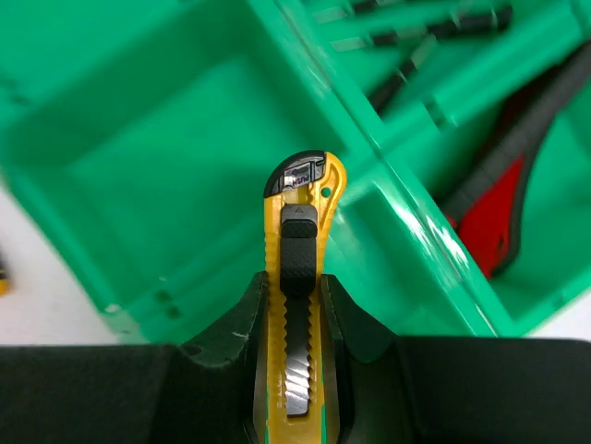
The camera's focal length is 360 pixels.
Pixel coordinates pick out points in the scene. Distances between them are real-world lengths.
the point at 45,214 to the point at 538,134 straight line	282 mm.
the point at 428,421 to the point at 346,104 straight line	154 mm.
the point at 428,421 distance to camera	38 mm.
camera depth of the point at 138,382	36 mm.
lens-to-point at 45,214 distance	198 mm.
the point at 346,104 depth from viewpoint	171 mm.
